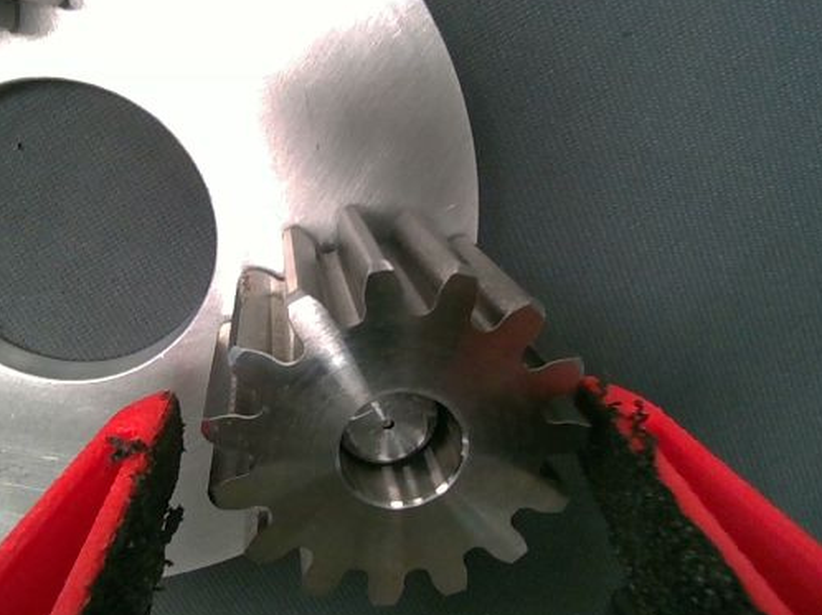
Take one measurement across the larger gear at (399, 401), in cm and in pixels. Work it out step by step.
Physical size ≈ 4.7 cm
Opposite edges: (366, 574), (432, 230)
Size in the image = √((432 - 366)² + (574 - 230)²) = 350 px
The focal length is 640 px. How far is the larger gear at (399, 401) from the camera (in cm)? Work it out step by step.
Distance = focal length · physical size / size in the image = 640 · 4.7 / 350 = 8.6 cm
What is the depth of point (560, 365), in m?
0.080
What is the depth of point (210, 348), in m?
0.109
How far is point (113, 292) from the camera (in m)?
0.110
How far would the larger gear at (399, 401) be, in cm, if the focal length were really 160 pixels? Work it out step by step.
Distance = focal length · physical size / size in the image = 160 · 4.7 / 350 = 2.1 cm
